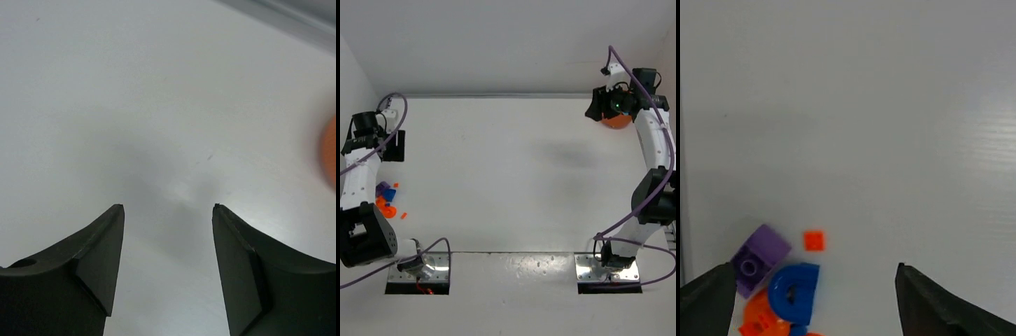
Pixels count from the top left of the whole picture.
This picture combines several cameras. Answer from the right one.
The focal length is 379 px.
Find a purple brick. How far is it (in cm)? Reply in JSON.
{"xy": [761, 256], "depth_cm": 29.9}
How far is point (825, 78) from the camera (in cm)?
28.3
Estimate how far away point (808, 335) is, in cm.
33.0
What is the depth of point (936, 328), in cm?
9.0
